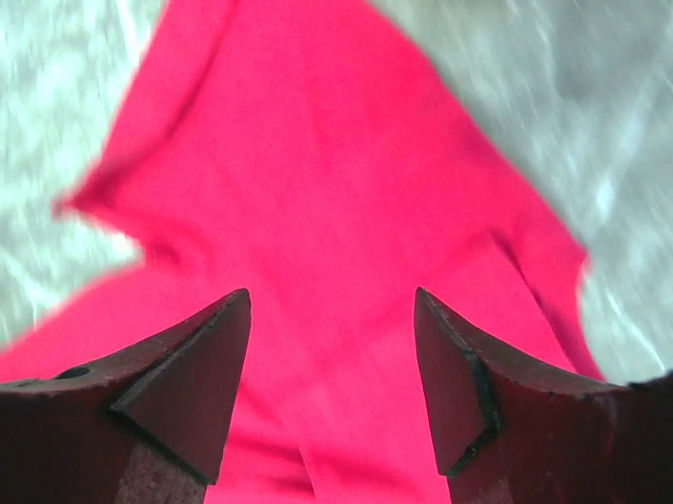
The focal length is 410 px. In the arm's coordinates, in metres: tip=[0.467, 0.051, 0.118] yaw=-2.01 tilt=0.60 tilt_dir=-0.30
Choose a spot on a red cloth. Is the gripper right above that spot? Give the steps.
Red cloth: at (290, 158)
Going straight down, the gripper lands at: (355, 231)
Error right in the picture ≈ -0.039 m
Error up in the picture ≈ 0.045 m
Picture right, in the arm's axes = (cos(yaw), sin(yaw)) = (cos(-2.01), sin(-2.01)) = (-0.425, -0.905)
Picture up, in the arm's axes = (-sin(yaw), cos(yaw)) = (0.905, -0.425)
Move = error right * picture right + error up * picture up = -0.039 * (-0.425, -0.905) + 0.045 * (0.905, -0.425) = (0.057, 0.016) m
Target = tip + move = (0.467, 0.051) + (0.057, 0.016) = (0.524, 0.067) m
Length of the move = sqrt(0.057^2 + 0.016^2) = 0.059 m
Lined up (within 0.02 m)? 0.059 >= 0.02, so no
